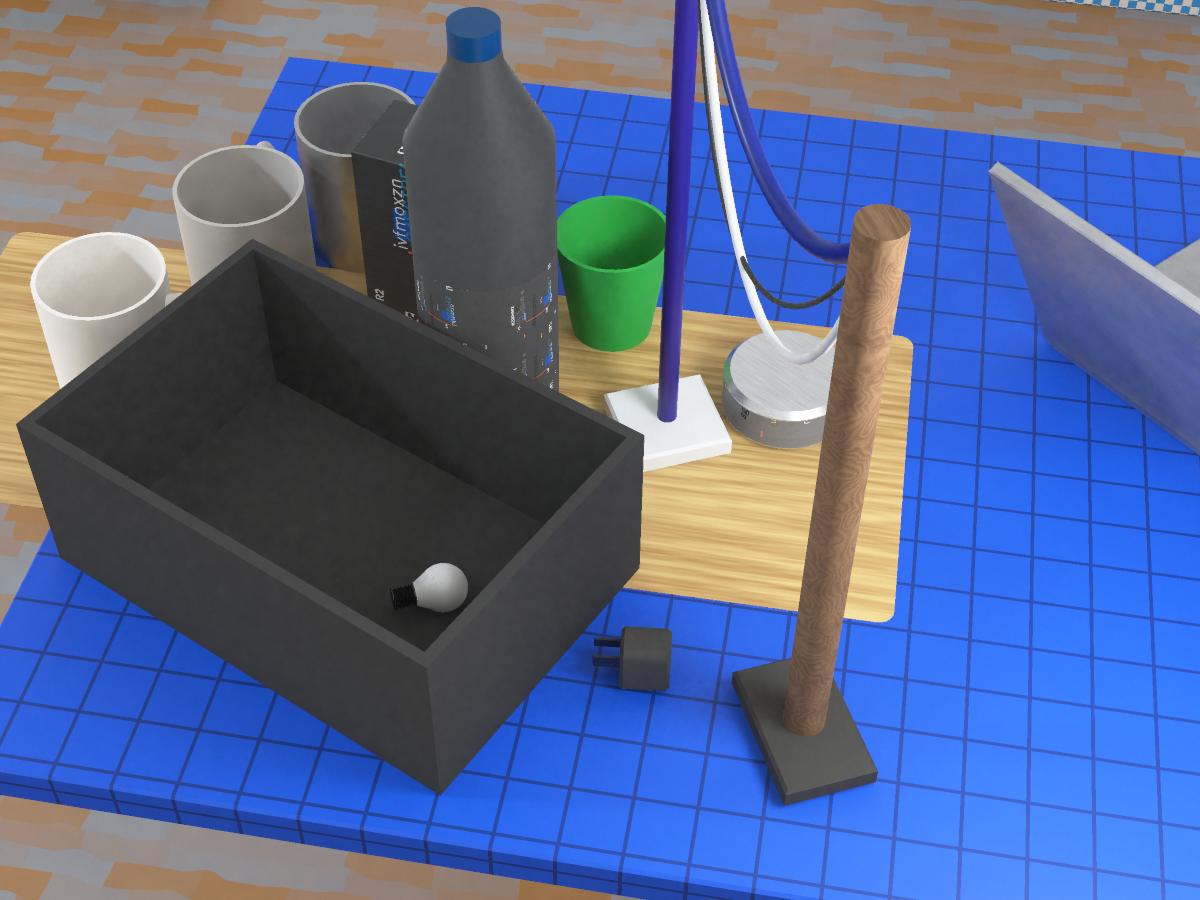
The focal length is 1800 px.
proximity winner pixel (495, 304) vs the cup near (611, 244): pixel (495, 304)
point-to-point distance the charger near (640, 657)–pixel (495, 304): 22.5 centimetres
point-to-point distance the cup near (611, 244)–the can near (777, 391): 17.1 centimetres
